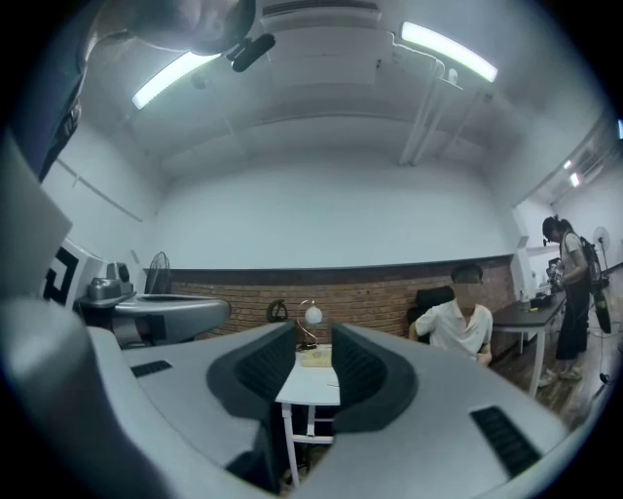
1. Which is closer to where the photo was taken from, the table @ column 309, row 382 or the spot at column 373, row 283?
The table @ column 309, row 382.
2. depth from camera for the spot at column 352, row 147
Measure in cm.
Approx. 182.0 cm.
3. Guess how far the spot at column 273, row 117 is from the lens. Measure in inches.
Approx. 56.2 in.
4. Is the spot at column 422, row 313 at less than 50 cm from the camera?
No.
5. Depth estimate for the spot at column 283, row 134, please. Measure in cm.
Approx. 165.6 cm.
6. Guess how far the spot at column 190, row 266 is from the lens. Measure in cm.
Approx. 142.3 cm.
